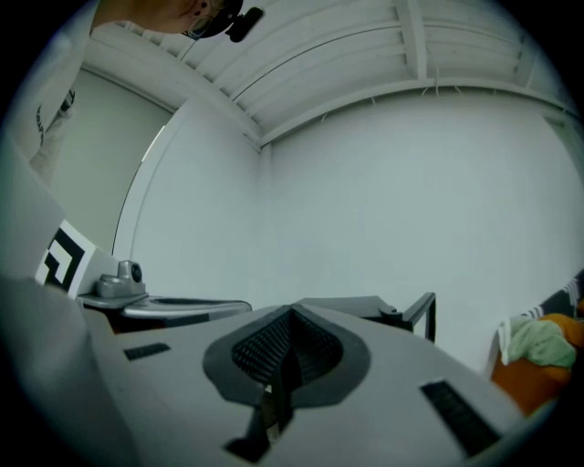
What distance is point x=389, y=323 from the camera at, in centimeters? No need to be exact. 25 cm.
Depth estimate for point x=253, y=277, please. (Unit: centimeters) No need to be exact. 120 cm.
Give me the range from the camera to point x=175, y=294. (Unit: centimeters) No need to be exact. 63 cm.
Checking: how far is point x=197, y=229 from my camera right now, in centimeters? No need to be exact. 84 cm.
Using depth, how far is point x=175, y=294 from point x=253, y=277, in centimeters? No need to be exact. 66 cm.
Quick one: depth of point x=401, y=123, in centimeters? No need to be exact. 88 cm.
